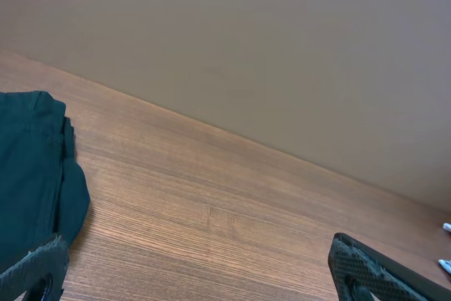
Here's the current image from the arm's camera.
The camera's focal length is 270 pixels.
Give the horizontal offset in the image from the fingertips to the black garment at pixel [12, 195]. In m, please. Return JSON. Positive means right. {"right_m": -0.165}
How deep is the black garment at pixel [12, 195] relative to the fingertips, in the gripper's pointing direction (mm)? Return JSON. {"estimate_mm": 123}
